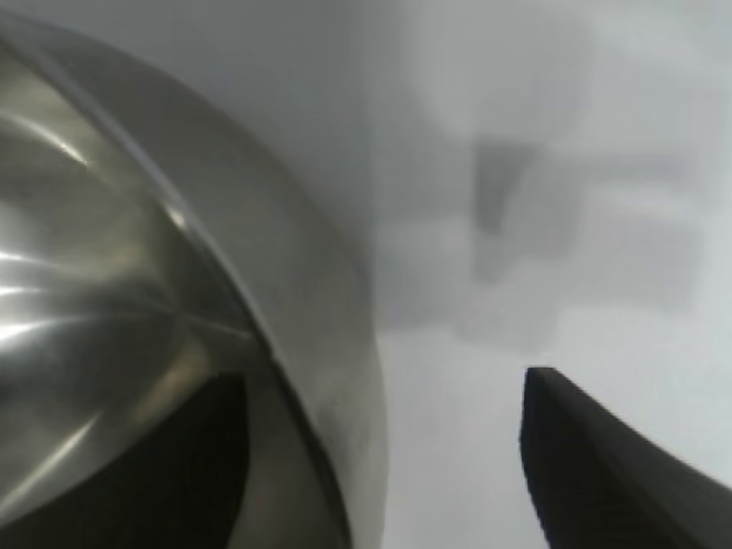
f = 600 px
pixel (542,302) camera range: 15.9 cm
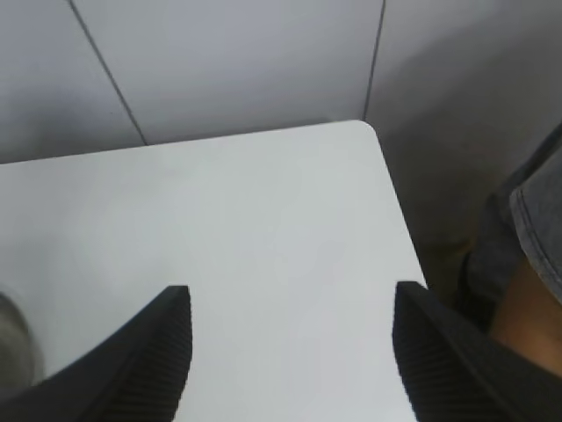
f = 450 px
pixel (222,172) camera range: 61.5 cm
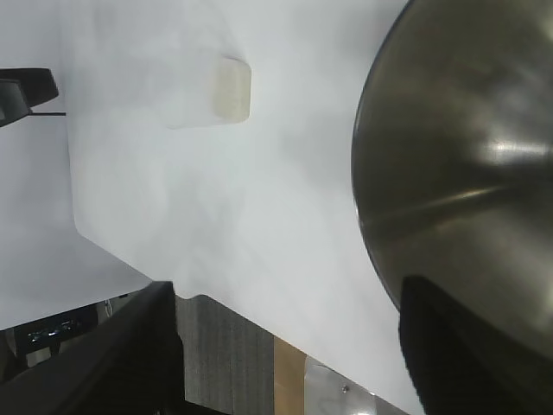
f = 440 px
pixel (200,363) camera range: 196.9 cm
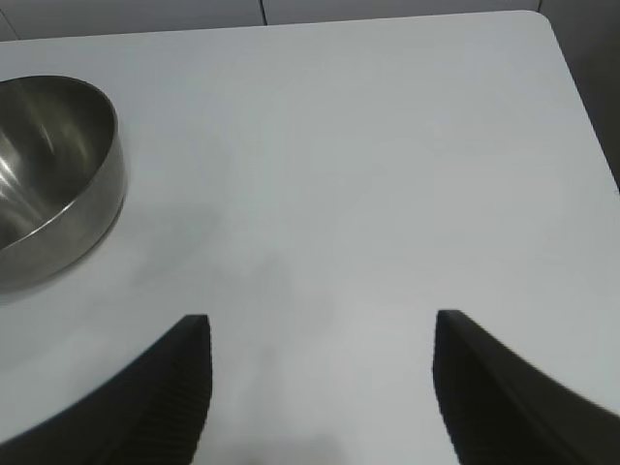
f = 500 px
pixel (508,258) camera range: 37.4 cm
